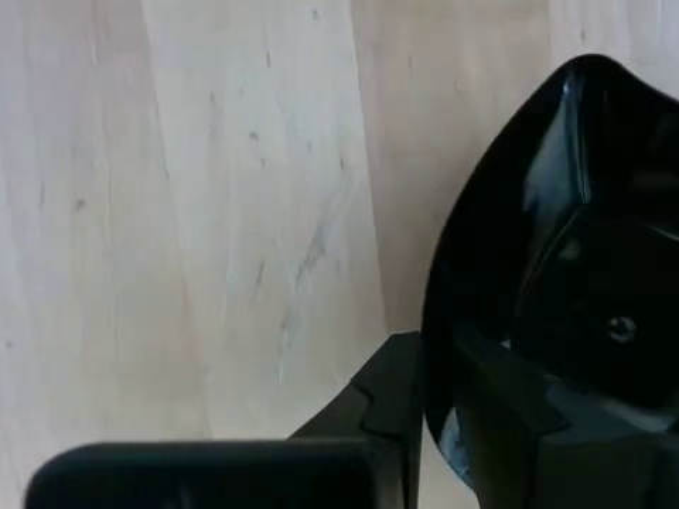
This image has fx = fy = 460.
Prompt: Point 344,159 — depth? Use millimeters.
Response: Looks like 107 millimeters.

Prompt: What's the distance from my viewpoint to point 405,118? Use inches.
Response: It's roughly 4.2 inches from the lens.

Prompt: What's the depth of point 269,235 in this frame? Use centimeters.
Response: The camera is 10.9 centimeters from point 269,235.

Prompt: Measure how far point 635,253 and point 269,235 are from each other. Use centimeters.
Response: About 8.4 centimeters.

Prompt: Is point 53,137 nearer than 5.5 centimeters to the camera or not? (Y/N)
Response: N

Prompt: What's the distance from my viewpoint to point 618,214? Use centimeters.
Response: The depth is 9.7 centimeters.

